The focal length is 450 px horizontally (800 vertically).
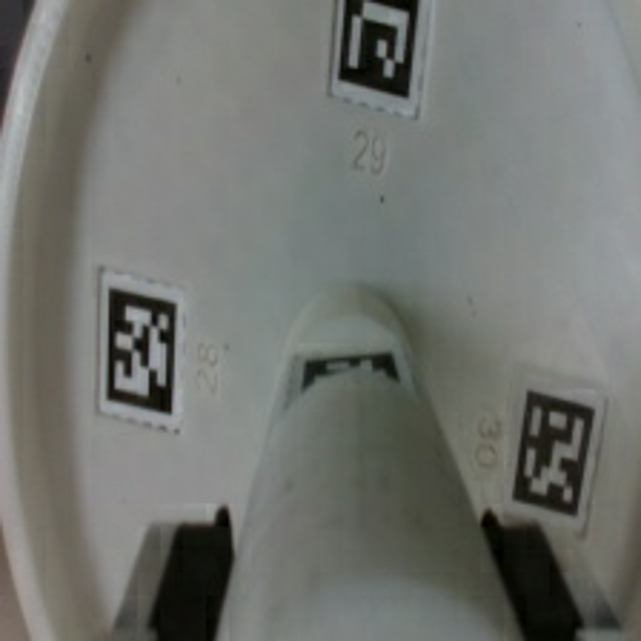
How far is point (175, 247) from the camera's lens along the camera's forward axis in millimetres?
133

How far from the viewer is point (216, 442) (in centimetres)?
14.0

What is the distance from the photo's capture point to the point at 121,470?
137mm

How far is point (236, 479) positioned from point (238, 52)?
0.07m

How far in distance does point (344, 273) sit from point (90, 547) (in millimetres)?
93

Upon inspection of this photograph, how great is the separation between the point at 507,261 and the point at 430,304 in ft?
0.07

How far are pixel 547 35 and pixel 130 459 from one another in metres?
0.14

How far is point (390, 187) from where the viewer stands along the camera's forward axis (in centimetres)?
12.7

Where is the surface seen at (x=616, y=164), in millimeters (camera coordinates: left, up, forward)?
(-81, 24, 126)

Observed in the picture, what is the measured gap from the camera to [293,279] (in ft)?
0.43

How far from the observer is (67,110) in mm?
131

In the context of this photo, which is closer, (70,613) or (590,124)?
(590,124)

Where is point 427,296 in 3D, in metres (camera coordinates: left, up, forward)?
(-0.030, 0.003, 0.134)

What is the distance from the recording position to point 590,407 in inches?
5.28

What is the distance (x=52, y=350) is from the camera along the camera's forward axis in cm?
14.1

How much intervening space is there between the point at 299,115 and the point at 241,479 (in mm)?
65

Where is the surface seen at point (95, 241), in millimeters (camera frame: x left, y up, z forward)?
(70, 13, 139)

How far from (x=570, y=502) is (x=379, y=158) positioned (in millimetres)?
83

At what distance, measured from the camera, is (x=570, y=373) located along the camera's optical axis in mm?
133
